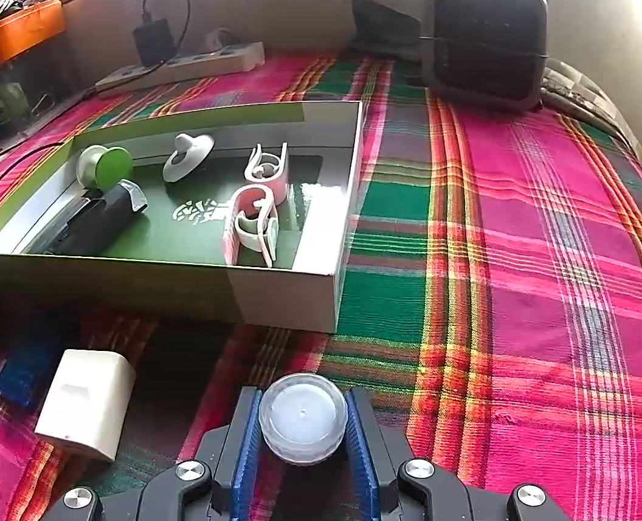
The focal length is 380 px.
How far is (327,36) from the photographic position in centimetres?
47.4

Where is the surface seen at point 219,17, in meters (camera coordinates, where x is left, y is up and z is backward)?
(0.147, 0.378, -0.472)

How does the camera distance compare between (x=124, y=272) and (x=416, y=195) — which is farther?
(x=416, y=195)

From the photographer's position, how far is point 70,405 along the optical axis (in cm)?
10.7

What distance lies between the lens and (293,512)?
99mm

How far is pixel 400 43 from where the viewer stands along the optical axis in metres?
0.423

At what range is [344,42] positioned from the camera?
18.72 inches

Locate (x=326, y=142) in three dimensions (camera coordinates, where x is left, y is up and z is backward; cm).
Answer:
(-0.4, 7.9, -24.1)

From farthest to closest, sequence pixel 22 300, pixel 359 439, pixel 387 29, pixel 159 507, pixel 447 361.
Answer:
pixel 387 29 > pixel 22 300 > pixel 447 361 > pixel 359 439 > pixel 159 507

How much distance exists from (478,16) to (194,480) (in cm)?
36.2

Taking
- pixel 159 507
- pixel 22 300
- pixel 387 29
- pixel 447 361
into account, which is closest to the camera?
pixel 159 507

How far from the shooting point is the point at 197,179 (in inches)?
9.22

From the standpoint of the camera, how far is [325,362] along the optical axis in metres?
0.138

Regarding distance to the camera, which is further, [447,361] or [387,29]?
[387,29]

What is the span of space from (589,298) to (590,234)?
56 mm

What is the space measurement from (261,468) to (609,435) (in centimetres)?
13.6

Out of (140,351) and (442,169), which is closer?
(140,351)

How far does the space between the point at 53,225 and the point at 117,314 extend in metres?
0.110

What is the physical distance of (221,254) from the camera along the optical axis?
18.2 cm

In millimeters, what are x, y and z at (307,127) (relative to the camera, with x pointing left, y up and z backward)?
(8, 88, -236)

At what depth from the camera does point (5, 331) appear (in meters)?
0.157

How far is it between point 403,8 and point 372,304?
455 millimetres

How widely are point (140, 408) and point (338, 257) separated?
0.316ft
